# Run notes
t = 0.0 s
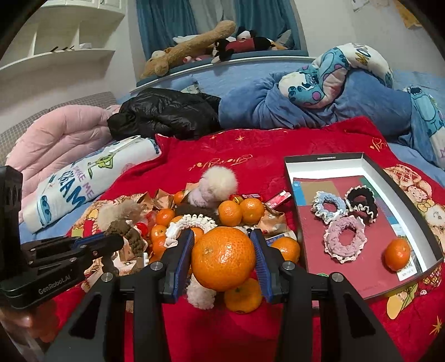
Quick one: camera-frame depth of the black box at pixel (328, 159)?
32.8 cm

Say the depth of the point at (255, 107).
68.4 cm

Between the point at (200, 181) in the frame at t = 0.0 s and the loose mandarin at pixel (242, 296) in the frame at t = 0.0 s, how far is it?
18.1 cm

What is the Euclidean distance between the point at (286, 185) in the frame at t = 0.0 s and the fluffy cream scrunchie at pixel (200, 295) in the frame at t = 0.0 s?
25.7 cm

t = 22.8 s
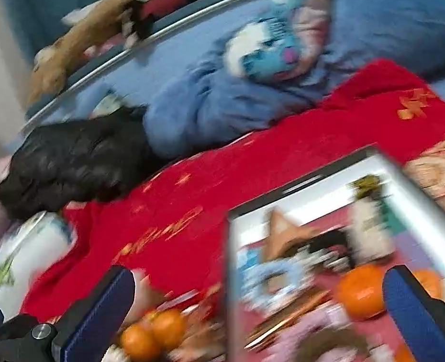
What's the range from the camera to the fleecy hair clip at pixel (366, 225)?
23.6 cm

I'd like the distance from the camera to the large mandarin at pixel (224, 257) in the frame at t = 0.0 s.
9.3 cm

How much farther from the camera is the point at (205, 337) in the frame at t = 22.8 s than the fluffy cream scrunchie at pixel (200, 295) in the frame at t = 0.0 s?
8.3 cm

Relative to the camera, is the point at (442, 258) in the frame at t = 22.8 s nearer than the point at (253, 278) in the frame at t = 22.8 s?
Yes

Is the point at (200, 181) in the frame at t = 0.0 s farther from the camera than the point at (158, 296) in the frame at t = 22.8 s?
No

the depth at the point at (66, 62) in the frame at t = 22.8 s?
124.8 cm

